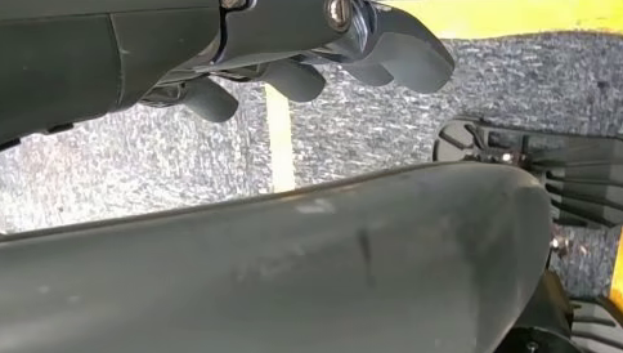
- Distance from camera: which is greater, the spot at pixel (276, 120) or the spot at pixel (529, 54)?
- The spot at pixel (276, 120)
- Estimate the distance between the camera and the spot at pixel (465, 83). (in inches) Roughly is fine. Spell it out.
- Twenty-one inches
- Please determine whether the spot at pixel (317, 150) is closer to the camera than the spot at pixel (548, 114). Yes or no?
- No
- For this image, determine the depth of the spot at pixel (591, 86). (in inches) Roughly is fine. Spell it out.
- Nineteen inches
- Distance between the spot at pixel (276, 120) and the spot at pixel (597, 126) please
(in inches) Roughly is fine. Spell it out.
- Thirteen inches
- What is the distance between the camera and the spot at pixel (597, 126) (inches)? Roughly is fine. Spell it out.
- Nineteen inches
